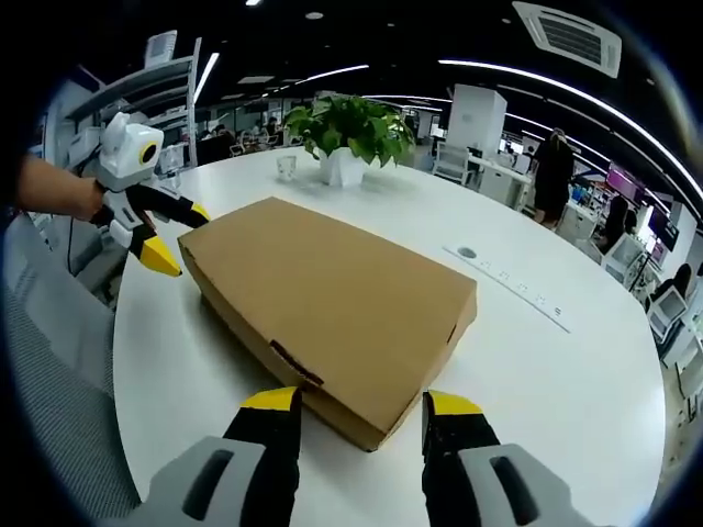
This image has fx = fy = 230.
### In the actual world, the box at [330, 296] is how far from the potted plant at [346, 132]? [mm] Number only.
558

### Which one is more in the foreground, the surface at [326, 315] or the surface at [205, 163]?
surface at [326, 315]

### how far is the surface at [205, 163] from the surface at [246, 384] in real life
[mm] Number only.
2799

### Please report the distance between the lens and the box at [330, 296]. [mm] Number only.
147

